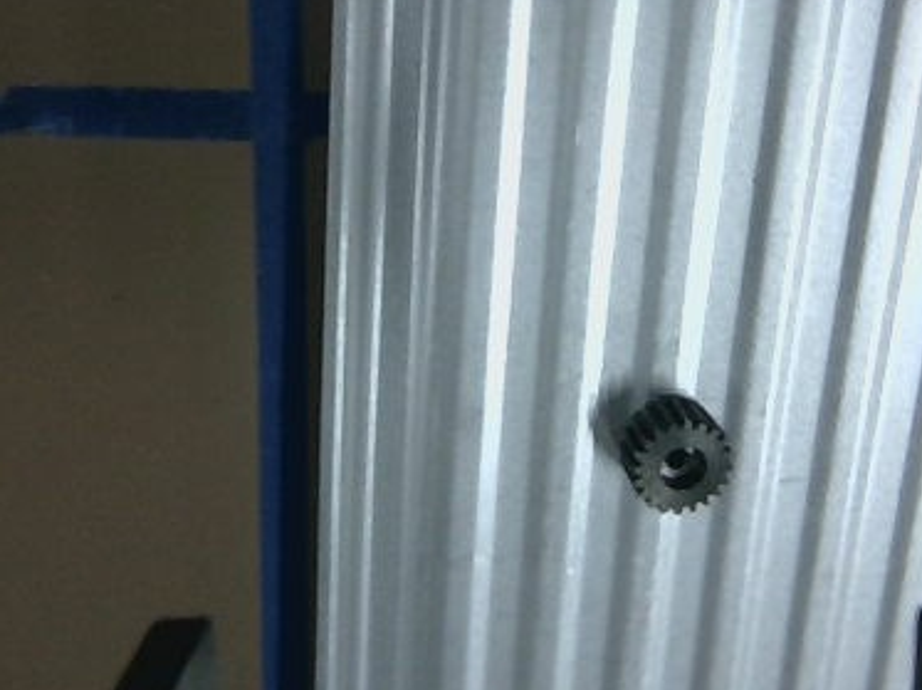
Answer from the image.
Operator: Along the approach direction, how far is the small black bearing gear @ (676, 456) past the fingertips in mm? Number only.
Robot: 80
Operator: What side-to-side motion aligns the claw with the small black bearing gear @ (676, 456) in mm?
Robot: 30 right
